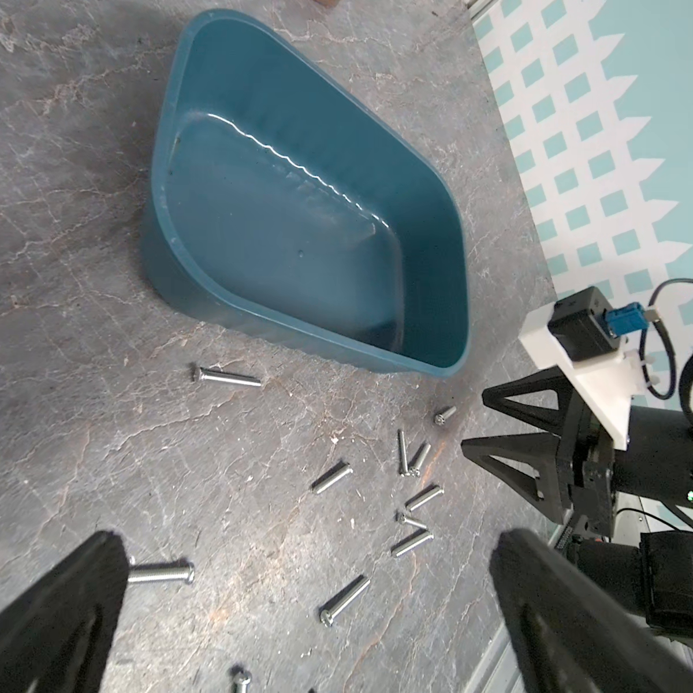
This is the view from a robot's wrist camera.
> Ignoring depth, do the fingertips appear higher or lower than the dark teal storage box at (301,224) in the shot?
lower
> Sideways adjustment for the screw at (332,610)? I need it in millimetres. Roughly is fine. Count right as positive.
18
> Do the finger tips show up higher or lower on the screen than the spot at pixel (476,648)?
higher
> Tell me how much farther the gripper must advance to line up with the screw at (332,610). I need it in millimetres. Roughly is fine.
79
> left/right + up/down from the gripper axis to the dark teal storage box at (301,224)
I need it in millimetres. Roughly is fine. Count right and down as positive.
[-1, -26]
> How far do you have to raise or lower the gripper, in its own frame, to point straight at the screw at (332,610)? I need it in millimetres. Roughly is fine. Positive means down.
161
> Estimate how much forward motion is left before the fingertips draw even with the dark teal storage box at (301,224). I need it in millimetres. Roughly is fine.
234
